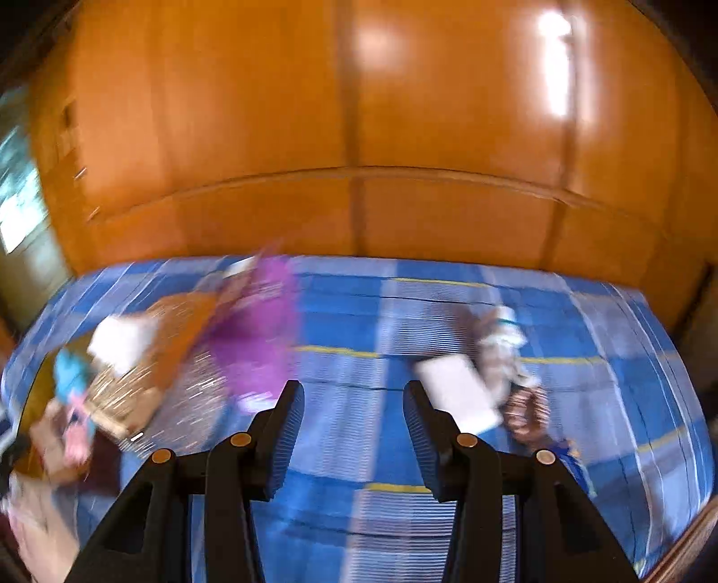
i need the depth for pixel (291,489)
~20.0 cm
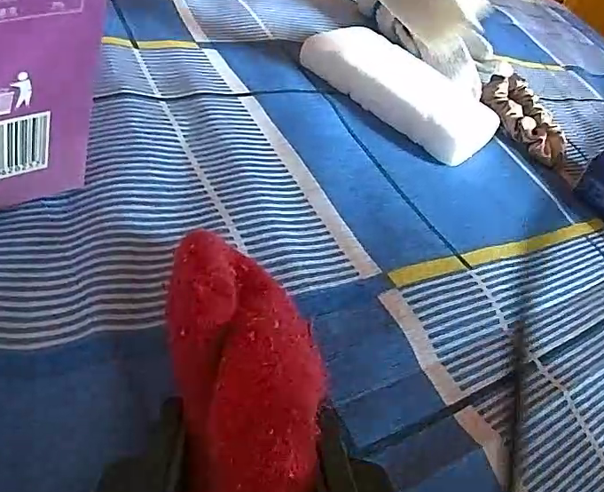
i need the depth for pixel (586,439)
~15.8 cm
